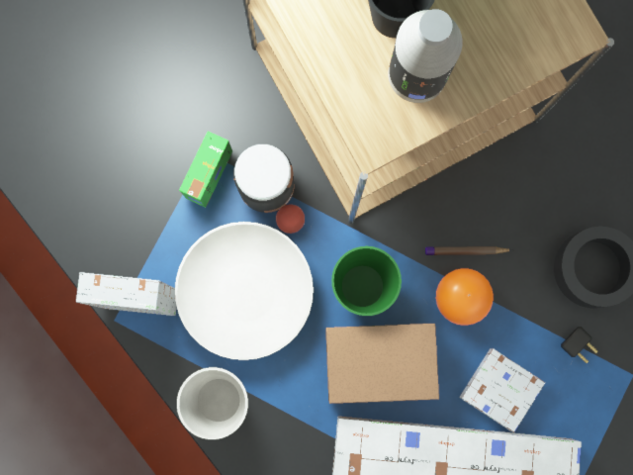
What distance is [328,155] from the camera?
1.467m

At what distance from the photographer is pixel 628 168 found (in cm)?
147.8

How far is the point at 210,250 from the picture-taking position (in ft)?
4.720

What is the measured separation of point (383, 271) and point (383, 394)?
0.554 ft

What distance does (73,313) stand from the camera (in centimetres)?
238.3

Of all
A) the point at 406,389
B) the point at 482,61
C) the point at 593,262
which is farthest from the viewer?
the point at 593,262

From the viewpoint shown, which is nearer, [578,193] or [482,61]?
[482,61]

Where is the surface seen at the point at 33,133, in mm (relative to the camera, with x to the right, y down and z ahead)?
(-399, -147, 1480)

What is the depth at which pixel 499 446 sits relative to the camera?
1380mm

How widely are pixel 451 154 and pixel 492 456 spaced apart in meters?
0.414

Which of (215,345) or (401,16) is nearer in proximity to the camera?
(401,16)

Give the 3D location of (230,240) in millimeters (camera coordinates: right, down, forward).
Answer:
(-117, 5, 1442)

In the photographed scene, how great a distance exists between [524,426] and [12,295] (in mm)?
1318

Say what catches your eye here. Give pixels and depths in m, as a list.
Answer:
- jar (264, 178): 1.358 m

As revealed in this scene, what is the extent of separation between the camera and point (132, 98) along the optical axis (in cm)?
148.6

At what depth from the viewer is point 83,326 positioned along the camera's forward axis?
7.808 ft

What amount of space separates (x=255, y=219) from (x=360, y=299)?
0.603ft

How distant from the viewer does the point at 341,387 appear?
1362 millimetres
